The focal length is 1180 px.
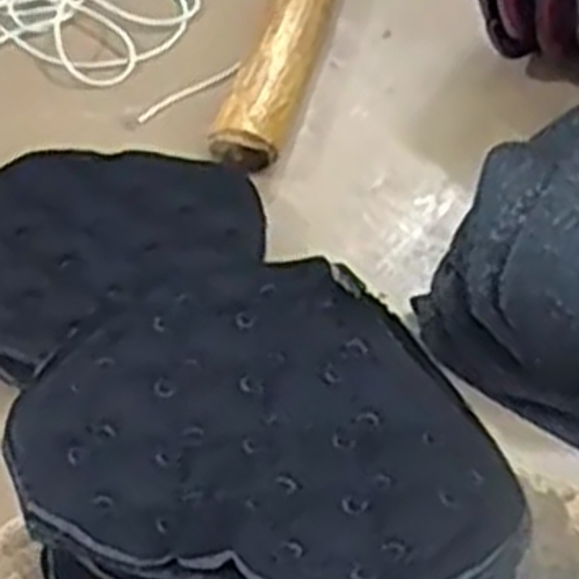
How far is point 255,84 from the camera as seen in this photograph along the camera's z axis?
42.6 cm

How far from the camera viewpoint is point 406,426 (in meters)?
0.257

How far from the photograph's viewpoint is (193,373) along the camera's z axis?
0.270 meters

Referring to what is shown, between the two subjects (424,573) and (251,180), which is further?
(251,180)

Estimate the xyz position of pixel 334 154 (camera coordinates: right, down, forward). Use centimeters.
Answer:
(1.6, -4.9, 43.1)

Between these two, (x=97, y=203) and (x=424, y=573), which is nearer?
(x=424, y=573)

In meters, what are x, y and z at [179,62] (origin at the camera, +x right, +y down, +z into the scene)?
(-0.043, -0.089, 0.457)

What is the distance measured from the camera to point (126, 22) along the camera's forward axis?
1.528 feet

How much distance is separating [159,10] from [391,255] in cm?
14.6

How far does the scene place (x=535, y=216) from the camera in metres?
0.370

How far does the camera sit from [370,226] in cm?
41.5

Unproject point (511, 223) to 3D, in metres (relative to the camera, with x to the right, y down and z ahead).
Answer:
(0.068, -0.021, 0.370)

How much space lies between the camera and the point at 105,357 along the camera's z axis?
27.0 centimetres

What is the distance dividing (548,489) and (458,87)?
0.562 feet

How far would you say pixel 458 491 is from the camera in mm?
240

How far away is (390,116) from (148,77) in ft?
0.310

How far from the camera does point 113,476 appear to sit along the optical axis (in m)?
0.248

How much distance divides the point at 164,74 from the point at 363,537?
0.878ft

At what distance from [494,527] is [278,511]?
1.63 inches

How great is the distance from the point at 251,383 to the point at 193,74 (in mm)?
215
